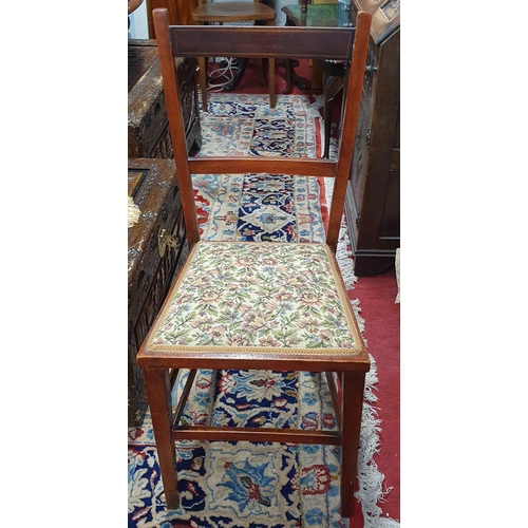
Can the hand, opened 0.85 m, get around the chair backrest at [263, 49]? True or false?
True

what depth is the chair top rail at [262, 42] at
Around 1.39 m

how long is the thing, the chair top rail at [262, 42]
Around 0.32 m

